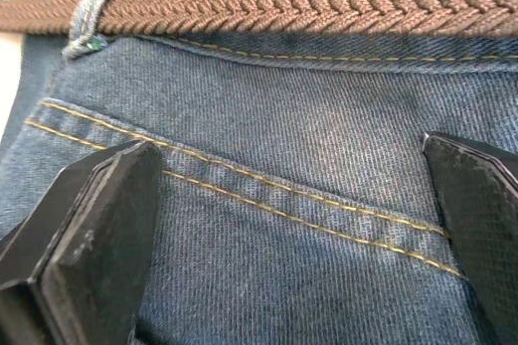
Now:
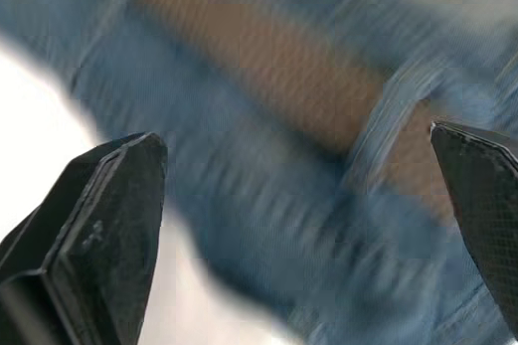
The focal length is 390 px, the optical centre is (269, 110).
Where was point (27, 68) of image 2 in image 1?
hidden
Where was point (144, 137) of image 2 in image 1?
on the gripper
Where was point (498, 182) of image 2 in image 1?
on the gripper
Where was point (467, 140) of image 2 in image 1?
on the gripper
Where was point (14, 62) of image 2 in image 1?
hidden
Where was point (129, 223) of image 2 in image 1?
on the gripper
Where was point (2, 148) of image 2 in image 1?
out of view
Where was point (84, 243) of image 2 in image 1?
on the gripper
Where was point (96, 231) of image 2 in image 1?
on the gripper
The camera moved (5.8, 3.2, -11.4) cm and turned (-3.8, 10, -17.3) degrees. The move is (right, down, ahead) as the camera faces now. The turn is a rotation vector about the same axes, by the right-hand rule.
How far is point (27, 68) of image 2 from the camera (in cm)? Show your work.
In image 1: hidden, so can't triangulate
Estimated depth ~ 22.4 cm
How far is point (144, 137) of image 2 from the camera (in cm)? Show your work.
In image 1: it moves with the camera, so can't triangulate
Estimated depth ~ 9.2 cm
